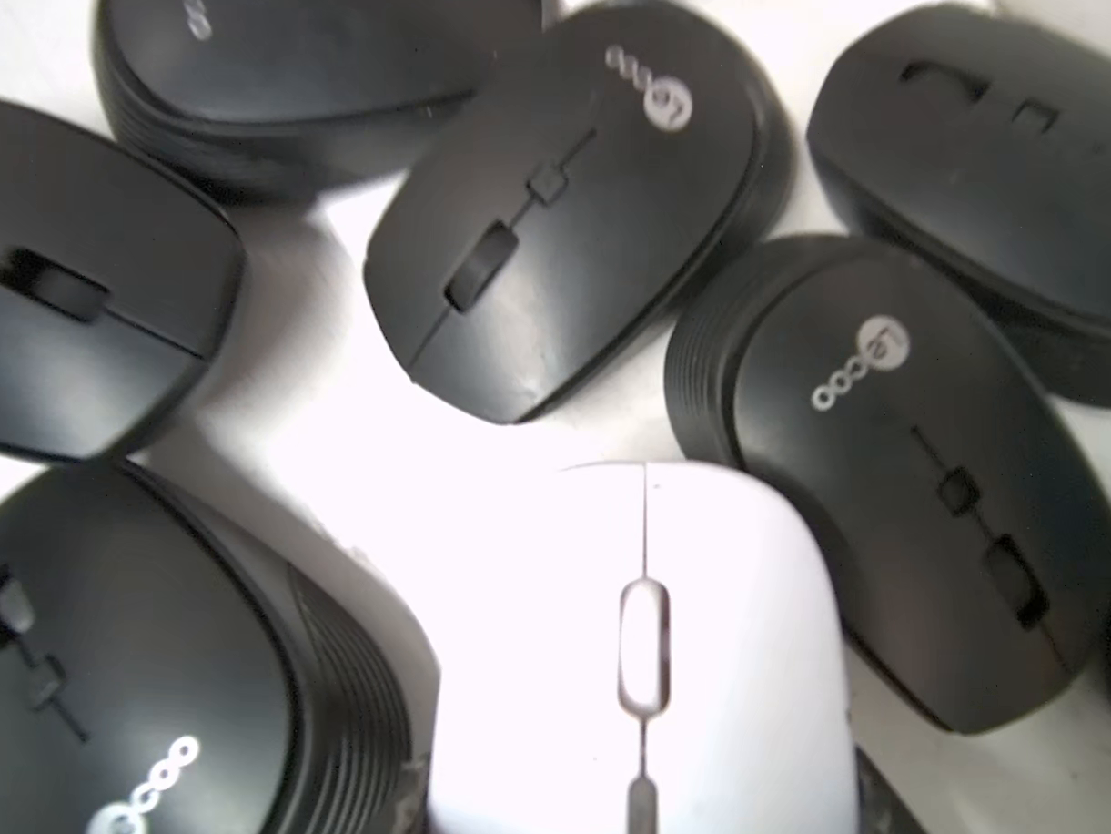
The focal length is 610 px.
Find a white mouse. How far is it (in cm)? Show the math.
Location: (644, 808)
Endpoints: (436, 723), (847, 723)
Apparent size = 847 - 436 = 411 px
True size ≈ 5.4 cm
Distance from the camera = focal length · true size / apparent size = 610 · 5.4 / 411 = 8.0 cm
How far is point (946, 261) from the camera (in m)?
0.122
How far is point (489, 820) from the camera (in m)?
0.074
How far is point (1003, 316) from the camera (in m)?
0.122
